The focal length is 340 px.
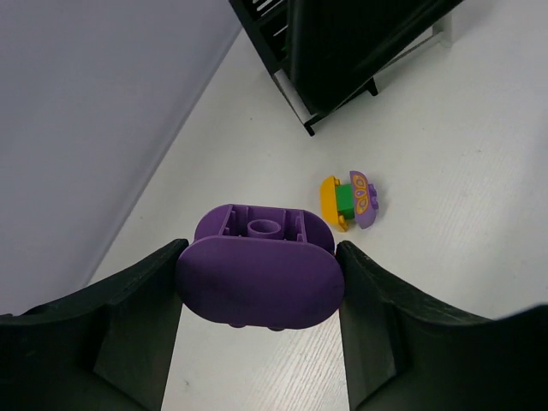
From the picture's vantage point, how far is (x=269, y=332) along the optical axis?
15.81 inches

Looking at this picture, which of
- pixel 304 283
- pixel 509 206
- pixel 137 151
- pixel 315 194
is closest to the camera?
pixel 304 283

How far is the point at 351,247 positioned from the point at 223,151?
0.446m

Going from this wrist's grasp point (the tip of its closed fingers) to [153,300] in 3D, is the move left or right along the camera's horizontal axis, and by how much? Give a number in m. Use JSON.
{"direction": "left", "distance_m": 0.031}

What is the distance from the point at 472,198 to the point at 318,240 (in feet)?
0.935

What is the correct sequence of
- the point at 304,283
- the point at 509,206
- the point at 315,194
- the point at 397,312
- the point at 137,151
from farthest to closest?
the point at 137,151, the point at 315,194, the point at 509,206, the point at 304,283, the point at 397,312

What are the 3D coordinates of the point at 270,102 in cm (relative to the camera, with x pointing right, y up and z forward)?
(-0.1, 17.6, 54.1)

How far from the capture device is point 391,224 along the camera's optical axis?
1.250 feet

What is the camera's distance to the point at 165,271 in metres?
0.117

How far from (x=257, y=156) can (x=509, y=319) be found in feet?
1.586

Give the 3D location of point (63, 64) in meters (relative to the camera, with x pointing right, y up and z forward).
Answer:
(-0.299, 0.212, 0.479)

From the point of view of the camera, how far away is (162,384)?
4.51 inches

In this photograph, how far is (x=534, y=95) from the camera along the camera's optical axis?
361 millimetres

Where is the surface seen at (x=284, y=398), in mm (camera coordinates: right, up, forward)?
(16, -206, 366)

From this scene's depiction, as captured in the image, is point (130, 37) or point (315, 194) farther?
point (130, 37)

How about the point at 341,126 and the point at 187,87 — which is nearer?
the point at 341,126

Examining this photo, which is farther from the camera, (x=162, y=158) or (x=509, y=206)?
(x=162, y=158)

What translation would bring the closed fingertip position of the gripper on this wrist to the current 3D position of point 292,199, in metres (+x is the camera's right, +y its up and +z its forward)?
(0.035, 0.032, 0.306)

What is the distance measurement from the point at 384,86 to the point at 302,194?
18.4cm

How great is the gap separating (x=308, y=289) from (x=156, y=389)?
60mm

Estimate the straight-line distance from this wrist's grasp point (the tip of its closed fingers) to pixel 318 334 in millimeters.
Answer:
262

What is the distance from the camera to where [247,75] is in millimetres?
591

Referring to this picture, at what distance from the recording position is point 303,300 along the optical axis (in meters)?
0.121

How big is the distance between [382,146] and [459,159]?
0.293 feet

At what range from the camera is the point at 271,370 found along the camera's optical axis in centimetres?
38.3

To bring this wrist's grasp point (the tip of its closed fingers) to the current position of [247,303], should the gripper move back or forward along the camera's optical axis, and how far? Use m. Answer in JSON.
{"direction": "back", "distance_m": 0.027}

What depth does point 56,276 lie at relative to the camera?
0.578 metres
